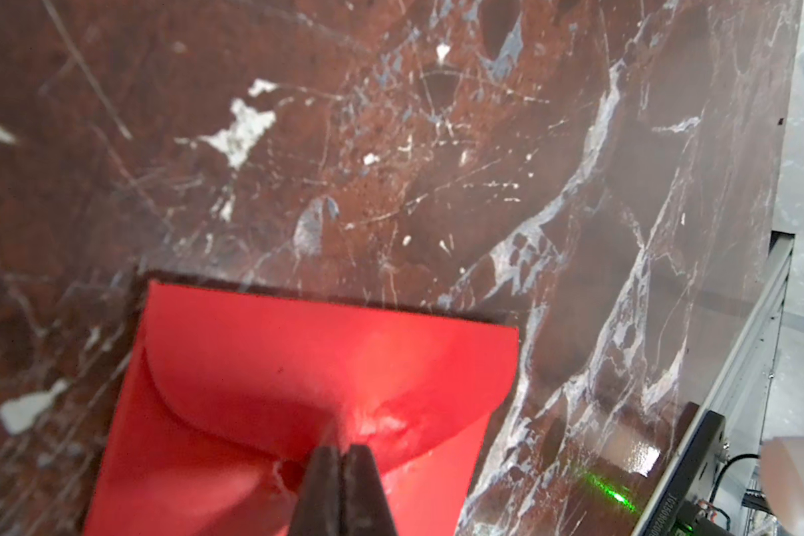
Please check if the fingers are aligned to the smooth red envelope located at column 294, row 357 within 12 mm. no
